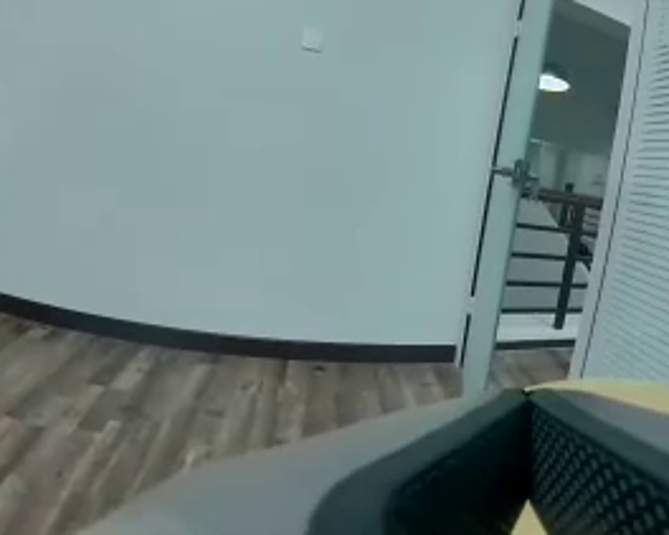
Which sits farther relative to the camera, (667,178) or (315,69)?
(315,69)

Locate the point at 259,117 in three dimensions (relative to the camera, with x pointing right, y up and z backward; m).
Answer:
(-0.331, 0.590, -1.579)

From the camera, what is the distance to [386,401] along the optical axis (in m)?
1.579

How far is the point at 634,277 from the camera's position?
2.255ft

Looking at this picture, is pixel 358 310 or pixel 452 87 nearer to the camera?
pixel 452 87

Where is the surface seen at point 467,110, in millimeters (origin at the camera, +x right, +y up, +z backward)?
(554, 698, -1536)

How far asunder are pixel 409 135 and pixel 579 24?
1226mm

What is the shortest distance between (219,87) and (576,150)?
1.788 m

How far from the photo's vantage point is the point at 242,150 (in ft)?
5.314

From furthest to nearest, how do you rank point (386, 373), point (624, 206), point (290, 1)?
point (386, 373), point (290, 1), point (624, 206)

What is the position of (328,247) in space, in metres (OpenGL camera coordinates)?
(-0.028, 0.086, -1.728)

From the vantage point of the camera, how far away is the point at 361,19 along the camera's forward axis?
1444mm

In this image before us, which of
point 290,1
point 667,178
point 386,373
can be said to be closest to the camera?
point 667,178

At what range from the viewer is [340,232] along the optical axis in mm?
1707

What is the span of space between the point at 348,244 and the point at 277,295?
15.02 inches

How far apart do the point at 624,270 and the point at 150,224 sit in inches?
69.30

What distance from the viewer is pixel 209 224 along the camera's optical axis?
5.604ft

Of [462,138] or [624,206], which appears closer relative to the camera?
[624,206]

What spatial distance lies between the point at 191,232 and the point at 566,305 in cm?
191.1

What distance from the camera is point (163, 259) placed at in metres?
1.758

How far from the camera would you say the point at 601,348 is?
2.619ft

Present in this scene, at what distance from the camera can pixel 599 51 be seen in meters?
1.539

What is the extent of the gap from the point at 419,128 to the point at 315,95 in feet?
1.514
